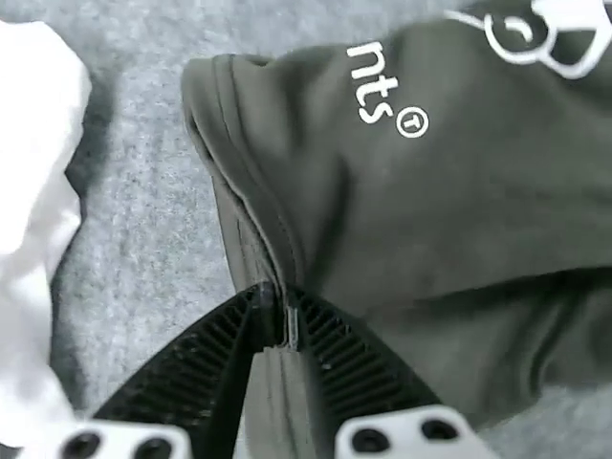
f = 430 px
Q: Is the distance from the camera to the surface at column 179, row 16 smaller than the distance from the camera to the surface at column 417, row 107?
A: no
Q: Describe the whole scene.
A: A gripper with two black ribbed fingers is pinching the edge of a dark grey-green piece of fabric with white printing on it. The fabric lies on a mottled grey surface. A crumpled white item is at the left edge of the view.
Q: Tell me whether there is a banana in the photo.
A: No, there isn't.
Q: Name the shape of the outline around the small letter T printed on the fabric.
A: A circle.
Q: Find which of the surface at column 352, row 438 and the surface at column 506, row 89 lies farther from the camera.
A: That's the surface at column 506, row 89.
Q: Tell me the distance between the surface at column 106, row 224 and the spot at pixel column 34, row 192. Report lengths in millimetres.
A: It's about 32 millimeters.
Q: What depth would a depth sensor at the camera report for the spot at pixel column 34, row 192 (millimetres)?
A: 189 millimeters or so.
